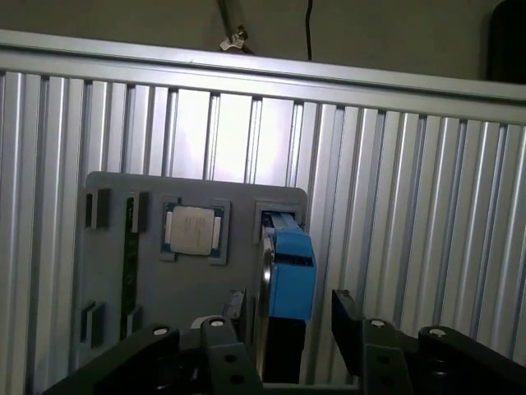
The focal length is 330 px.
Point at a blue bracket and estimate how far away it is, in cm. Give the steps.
Position in the image: (292, 281)
Edge pixels: (273, 266), (316, 266)
Apparent span = 316 - 273 = 43 px
Real span ≈ 2.1 cm
Distance from the camera = focal length × real span / apparent span = 330 × 2.1 / 43 = 16.1 cm
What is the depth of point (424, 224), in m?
0.312
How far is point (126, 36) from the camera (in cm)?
101.8
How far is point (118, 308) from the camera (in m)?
0.279
